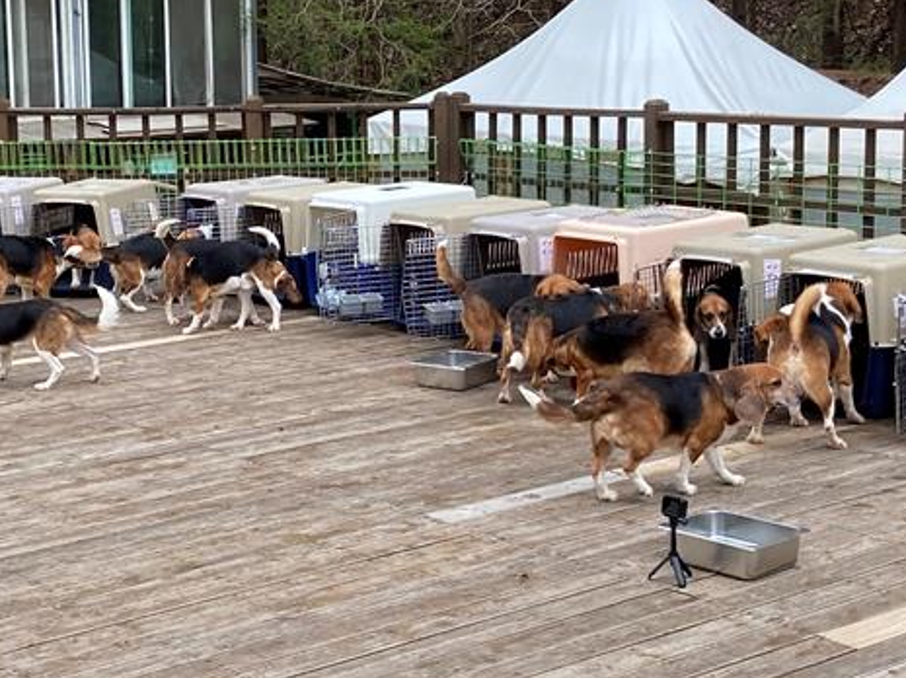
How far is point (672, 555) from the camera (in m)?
4.850
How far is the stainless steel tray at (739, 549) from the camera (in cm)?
498.8
